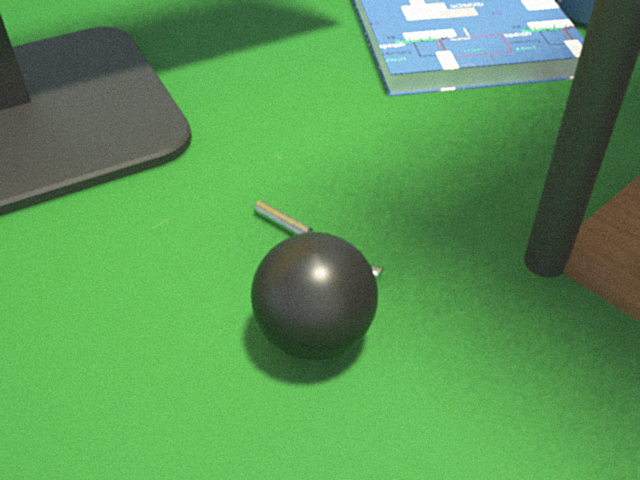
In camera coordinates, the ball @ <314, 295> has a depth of 29.3 centimeters.
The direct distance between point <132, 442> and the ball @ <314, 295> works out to 9.9 centimeters.
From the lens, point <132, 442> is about 30.2 centimeters away.
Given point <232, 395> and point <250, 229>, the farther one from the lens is point <250, 229>.
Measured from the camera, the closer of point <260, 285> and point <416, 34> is point <260, 285>.
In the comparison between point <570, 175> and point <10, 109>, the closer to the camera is point <570, 175>.
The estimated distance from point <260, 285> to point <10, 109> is 25.2 centimeters.
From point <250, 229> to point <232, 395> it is 10.5 centimeters.
